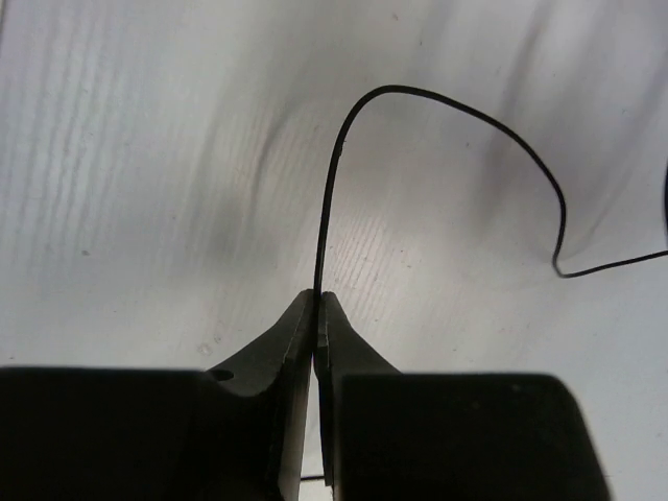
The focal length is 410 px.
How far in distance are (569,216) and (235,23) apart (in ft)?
0.71

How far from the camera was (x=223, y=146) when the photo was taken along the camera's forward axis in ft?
0.57

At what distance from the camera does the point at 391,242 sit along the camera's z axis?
0.21 metres

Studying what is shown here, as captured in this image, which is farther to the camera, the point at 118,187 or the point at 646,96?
the point at 646,96

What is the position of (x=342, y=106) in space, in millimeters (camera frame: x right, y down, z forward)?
(4, -68, 186)

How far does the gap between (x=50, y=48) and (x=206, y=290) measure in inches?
4.29

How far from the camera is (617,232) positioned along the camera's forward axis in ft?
0.89

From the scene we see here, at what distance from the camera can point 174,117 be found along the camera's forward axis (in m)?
0.16

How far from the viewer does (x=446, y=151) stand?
21.0cm

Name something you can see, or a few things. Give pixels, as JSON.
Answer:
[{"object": "cable", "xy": [329, 199]}]

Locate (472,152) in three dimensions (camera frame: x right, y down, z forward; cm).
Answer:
(7.3, -5.5, 21.6)

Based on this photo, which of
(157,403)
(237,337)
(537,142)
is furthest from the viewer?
(537,142)

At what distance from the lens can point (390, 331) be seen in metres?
0.23

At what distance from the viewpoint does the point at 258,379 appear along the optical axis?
7.3cm

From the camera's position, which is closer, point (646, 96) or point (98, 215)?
point (98, 215)

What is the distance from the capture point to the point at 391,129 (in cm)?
19.7

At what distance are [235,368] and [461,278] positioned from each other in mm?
185

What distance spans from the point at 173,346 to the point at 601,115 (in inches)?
10.57
